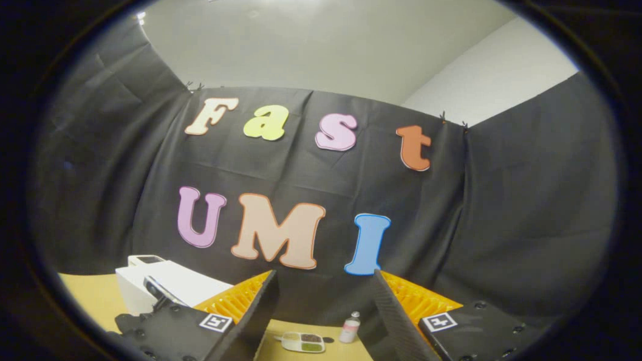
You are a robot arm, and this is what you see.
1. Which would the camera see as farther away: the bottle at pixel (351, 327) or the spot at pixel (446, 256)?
The spot at pixel (446, 256) sits farther back.
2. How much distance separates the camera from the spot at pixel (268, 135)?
It's roughly 0.860 meters from the lens.
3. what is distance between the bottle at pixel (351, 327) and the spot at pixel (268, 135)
Somewhere around 0.995 meters.
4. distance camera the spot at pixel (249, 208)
The camera is 0.748 meters from the spot at pixel (249, 208).
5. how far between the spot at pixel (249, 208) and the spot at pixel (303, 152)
approx 0.356 meters
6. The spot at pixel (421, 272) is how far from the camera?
Roughly 0.729 meters from the viewpoint.
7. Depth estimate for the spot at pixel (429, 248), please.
Approximately 0.752 meters.
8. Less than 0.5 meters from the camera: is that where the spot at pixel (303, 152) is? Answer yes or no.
no
